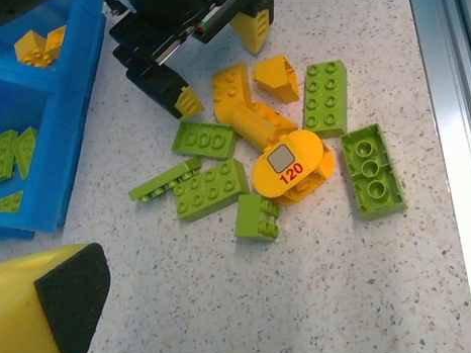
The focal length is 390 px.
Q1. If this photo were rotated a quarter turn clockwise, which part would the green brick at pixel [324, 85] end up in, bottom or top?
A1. bottom

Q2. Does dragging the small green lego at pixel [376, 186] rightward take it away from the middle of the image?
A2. yes

